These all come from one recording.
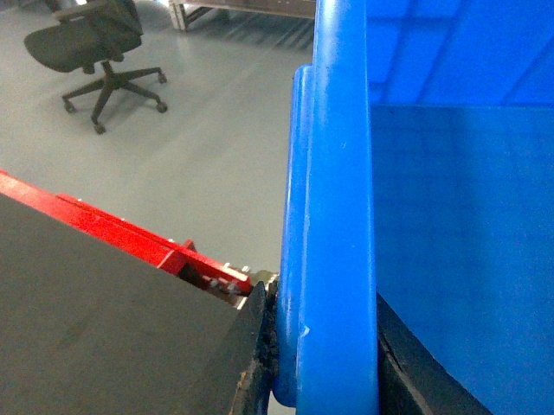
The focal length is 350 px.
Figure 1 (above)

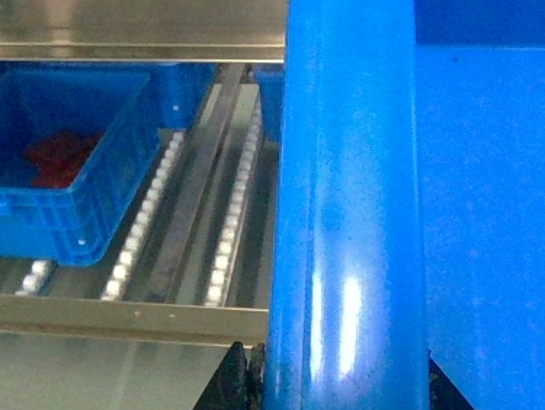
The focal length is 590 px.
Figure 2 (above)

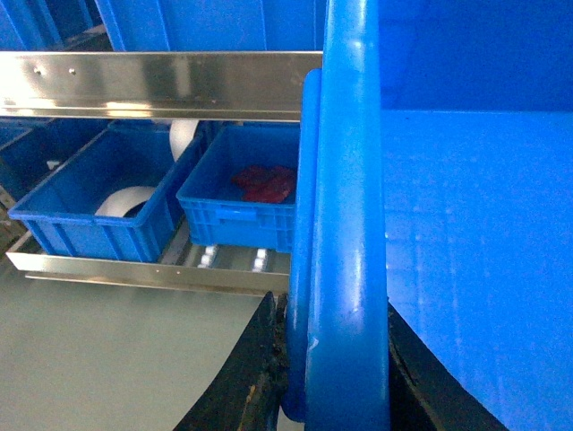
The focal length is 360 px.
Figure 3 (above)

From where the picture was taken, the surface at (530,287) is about 0.237 m away.
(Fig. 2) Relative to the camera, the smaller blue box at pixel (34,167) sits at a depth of 1.163 m.
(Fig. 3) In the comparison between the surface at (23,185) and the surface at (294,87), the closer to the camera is the surface at (294,87).
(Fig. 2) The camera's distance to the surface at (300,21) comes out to 0.096 m.
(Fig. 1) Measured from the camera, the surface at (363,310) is 0.071 m away.
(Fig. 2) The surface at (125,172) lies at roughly 1.069 m from the camera.
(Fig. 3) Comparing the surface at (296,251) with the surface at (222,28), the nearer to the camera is the surface at (296,251).
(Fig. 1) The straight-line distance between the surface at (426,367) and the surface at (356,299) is 0.019 m.
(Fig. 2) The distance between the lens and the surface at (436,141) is 0.272 m.
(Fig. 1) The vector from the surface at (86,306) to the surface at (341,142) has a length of 0.394 m.
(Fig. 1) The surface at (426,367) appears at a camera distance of 0.069 m.
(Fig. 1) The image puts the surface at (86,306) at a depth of 0.381 m.
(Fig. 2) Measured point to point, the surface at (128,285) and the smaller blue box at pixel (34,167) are 0.356 m apart.
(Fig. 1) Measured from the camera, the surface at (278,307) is 0.079 m away.
